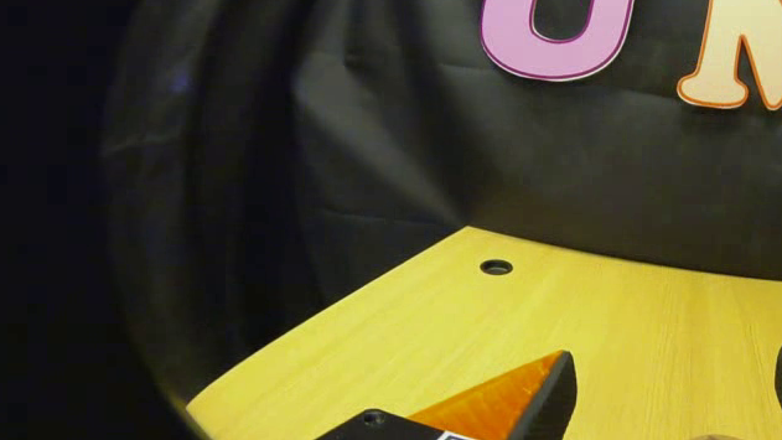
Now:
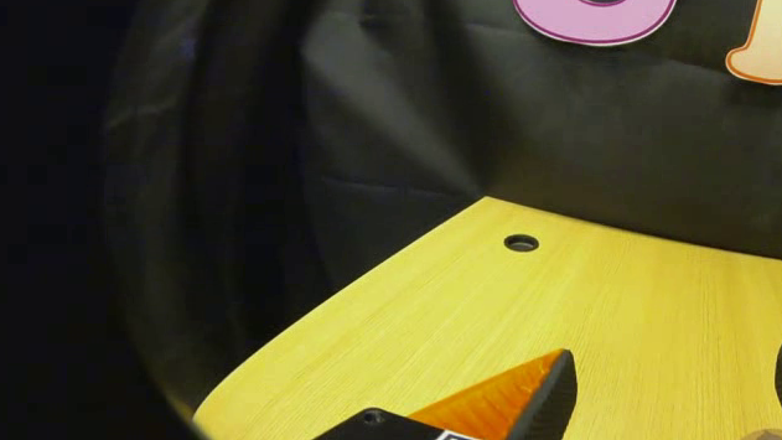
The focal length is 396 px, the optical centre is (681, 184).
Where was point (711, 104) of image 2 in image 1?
[669, 130]
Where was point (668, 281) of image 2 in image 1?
[632, 300]
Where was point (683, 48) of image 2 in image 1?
[637, 79]
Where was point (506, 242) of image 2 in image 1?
[482, 266]
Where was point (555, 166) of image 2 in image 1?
[527, 195]
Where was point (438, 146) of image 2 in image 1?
[419, 179]
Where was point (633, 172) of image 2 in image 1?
[599, 198]
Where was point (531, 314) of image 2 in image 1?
[499, 329]
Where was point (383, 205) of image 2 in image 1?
[372, 234]
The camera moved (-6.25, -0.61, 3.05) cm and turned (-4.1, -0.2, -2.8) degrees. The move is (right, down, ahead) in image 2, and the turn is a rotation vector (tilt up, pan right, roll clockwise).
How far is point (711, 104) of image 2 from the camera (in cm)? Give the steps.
In image 1: (669, 130)
Lens distortion: too large to triangulate
Depth by eye ≈ 61.5 cm
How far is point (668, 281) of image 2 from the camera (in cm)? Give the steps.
In image 1: (632, 300)
Lens distortion: too large to triangulate
Depth by eye ≈ 56.0 cm
